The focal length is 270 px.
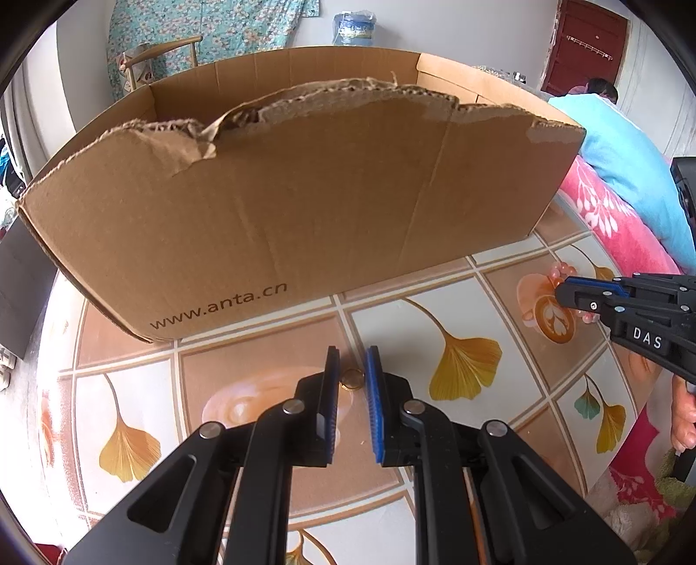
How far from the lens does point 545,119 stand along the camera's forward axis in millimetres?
88

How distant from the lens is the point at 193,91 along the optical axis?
0.557ft

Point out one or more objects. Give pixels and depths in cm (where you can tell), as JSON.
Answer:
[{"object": "small gold ring", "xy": [351, 379]}, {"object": "brown cardboard box", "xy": [305, 209], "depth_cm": 9.2}, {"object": "patterned tablecloth", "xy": [461, 304], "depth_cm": 15.1}]

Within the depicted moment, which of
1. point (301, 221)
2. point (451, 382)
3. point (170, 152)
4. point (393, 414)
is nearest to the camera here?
point (170, 152)

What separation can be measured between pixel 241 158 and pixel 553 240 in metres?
0.26

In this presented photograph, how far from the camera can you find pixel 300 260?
0.379 ft

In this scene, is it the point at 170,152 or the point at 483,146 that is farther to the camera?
the point at 483,146

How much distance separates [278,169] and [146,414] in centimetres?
13.8

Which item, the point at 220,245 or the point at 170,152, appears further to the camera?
the point at 220,245

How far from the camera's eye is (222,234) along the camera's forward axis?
0.09 m

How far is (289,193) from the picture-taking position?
84mm

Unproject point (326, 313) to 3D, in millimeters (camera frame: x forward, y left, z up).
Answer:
(144, 12, -11)

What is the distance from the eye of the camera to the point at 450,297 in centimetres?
15.4

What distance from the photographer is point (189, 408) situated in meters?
0.11

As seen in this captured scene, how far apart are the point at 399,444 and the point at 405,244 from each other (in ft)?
0.32

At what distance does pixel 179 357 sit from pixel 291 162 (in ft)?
0.39

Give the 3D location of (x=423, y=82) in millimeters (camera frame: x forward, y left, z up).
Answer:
(229, -86, 242)

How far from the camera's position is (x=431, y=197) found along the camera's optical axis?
0.11 metres
